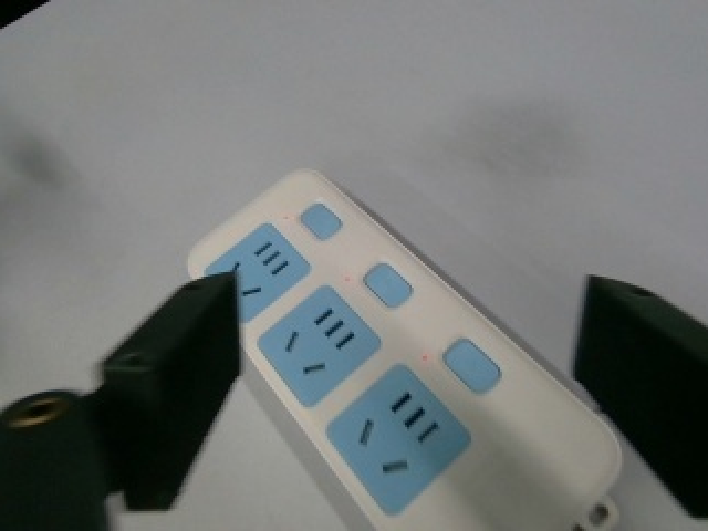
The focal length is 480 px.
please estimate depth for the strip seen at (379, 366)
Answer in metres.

Close to 0.161 m.

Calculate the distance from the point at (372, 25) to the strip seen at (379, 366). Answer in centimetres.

Around 23.4 cm, point to point.

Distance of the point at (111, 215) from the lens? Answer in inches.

That's 10.6 in.

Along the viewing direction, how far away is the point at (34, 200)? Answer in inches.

I'd estimate 11.4 in.

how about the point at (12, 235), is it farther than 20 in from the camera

No

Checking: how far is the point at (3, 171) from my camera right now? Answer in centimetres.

Around 31.2 cm.

